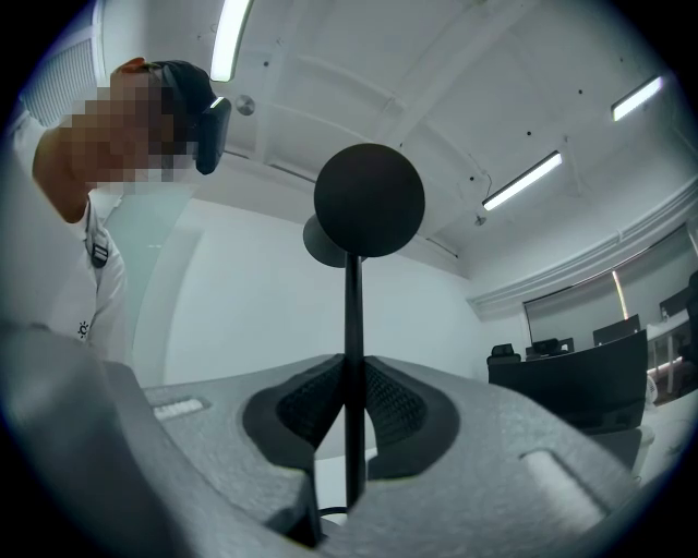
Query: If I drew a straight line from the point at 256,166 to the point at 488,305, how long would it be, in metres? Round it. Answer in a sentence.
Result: The point at 488,305 lies at a distance from the point at 256,166 of about 4.5 metres.
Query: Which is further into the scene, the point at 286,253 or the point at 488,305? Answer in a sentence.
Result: Given the point at 286,253 and the point at 488,305, the farther one from the lens is the point at 488,305.
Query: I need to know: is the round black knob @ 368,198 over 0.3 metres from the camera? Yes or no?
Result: no
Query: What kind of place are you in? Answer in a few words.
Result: An indoor room with white walls
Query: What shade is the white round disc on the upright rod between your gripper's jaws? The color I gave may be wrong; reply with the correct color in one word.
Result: Black
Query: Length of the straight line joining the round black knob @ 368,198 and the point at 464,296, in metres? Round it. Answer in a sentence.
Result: The real-world distance between the round black knob @ 368,198 and the point at 464,296 is approximately 3.4 metres.
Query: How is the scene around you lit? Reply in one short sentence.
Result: Bright tube-shaped lights on the ceiling light the room.
